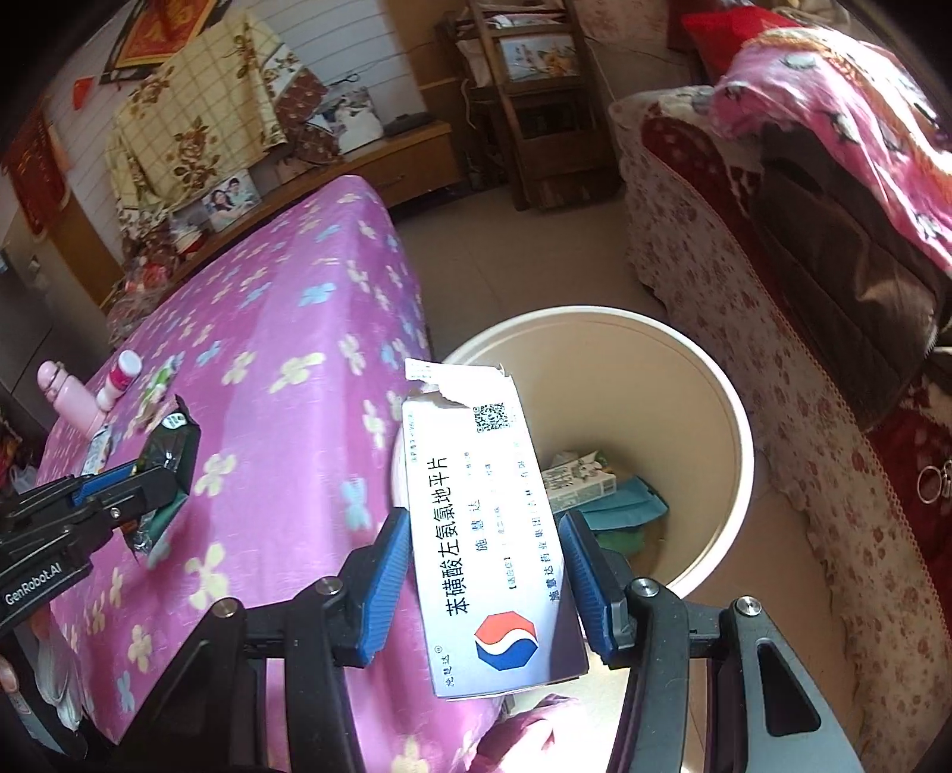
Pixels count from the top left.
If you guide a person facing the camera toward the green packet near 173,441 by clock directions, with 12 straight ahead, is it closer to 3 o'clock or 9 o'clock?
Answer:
3 o'clock
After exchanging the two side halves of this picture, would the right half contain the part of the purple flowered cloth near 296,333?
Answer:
yes
